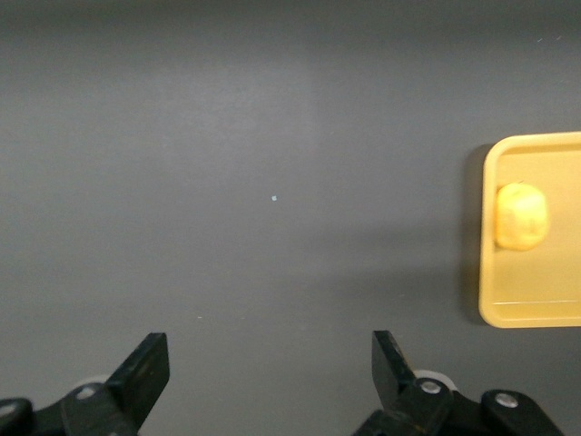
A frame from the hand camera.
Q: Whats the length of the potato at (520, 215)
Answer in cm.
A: 8.8
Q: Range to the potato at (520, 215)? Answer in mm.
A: 443
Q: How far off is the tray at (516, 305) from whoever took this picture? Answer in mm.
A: 504
